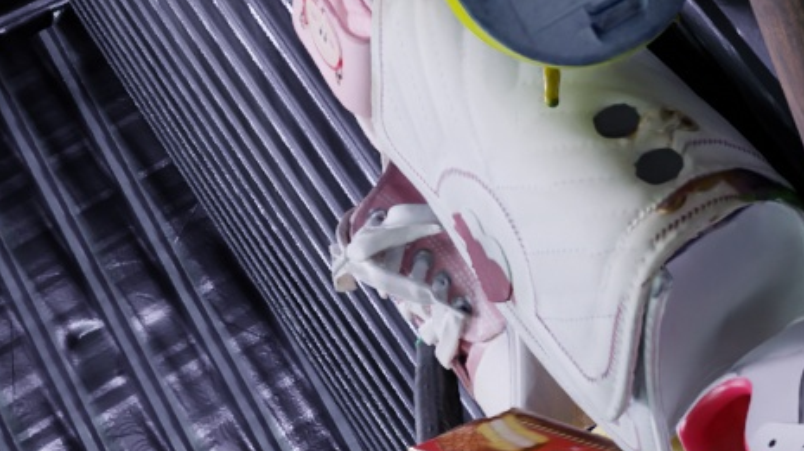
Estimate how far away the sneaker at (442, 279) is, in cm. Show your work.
Edges: (361, 200), (587, 426)
Actual span parallel to the image plane ≈ 15.4 cm
Span in the image = √((587 - 361)² + (426 - 200)²) = 320 px
Focal length ≈ 1590 px
Distance from the camera = focal length × actual span / span in the image = 1590 × 15.4 / 320 = 76.5 cm
